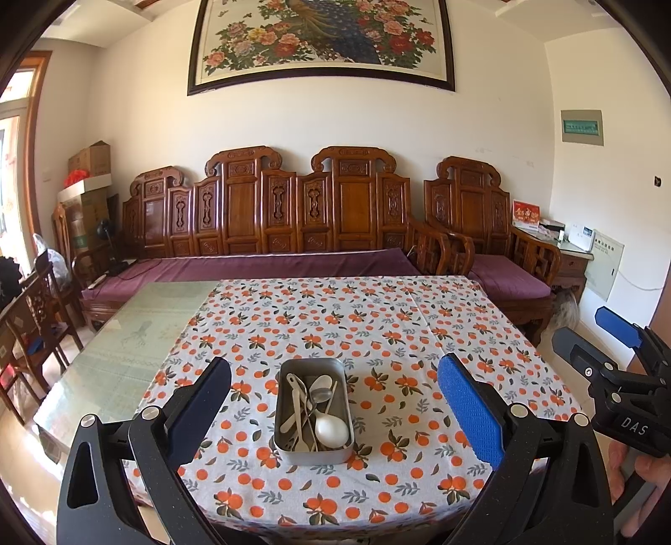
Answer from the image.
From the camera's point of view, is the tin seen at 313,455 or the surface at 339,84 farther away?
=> surface at 339,84
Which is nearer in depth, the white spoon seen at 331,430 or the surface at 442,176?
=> white spoon seen at 331,430
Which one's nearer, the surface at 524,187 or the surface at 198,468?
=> surface at 198,468
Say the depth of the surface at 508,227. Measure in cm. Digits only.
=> 153
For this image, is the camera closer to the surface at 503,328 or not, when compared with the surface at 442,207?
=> Yes.
